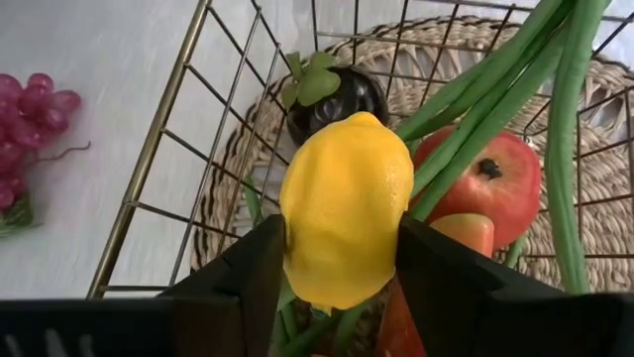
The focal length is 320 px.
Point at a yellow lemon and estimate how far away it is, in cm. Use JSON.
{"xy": [346, 207], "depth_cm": 9.6}
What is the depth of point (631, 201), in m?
0.211
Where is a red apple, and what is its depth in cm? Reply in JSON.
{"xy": [492, 176], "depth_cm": 15.4}
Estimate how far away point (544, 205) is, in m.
0.215
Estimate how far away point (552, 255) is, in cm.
20.6
